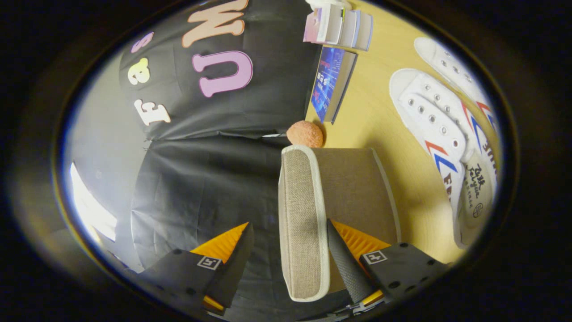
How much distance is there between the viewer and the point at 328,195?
181mm

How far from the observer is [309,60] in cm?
53.5

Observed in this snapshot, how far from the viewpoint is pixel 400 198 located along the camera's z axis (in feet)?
0.61

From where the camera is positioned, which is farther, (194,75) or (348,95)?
(194,75)

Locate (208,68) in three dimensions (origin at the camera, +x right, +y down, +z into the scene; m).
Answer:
(-0.415, -0.580, 0.498)

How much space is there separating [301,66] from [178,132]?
100.5cm

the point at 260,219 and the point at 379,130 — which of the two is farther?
the point at 260,219

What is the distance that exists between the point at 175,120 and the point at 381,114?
1156 millimetres

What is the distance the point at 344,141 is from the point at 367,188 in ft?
0.72

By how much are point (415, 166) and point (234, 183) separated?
2.572 feet

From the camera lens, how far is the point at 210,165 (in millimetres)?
812

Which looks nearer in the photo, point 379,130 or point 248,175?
point 379,130

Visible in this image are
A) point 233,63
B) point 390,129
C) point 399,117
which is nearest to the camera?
point 399,117

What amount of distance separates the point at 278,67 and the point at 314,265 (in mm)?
827

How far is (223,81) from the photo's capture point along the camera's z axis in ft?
1.97

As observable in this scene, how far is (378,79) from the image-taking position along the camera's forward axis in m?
0.20

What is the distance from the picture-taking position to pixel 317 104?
1.544 feet

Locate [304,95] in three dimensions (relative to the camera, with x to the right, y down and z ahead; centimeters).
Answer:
(8.2, -46.4, 73.3)

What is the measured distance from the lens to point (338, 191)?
188 mm

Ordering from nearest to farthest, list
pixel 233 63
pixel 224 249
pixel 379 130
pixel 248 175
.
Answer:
pixel 224 249, pixel 379 130, pixel 233 63, pixel 248 175

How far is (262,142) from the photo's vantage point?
3.075ft

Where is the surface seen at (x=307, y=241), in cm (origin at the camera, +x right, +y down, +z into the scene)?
(1.9, 9.0, 13.5)

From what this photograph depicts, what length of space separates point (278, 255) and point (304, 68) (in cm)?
105.9
